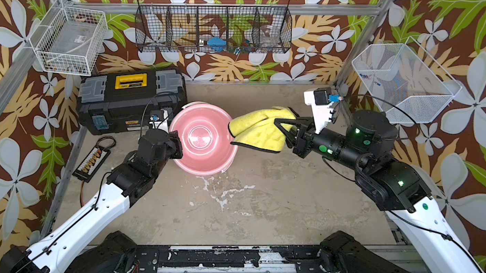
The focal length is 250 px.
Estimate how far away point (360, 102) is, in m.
1.116
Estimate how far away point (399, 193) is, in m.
0.419
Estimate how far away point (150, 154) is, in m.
0.559
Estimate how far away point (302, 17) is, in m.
1.000
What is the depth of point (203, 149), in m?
0.934
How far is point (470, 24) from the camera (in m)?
0.631
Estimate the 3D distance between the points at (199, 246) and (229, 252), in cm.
9.5
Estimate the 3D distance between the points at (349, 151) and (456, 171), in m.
0.422
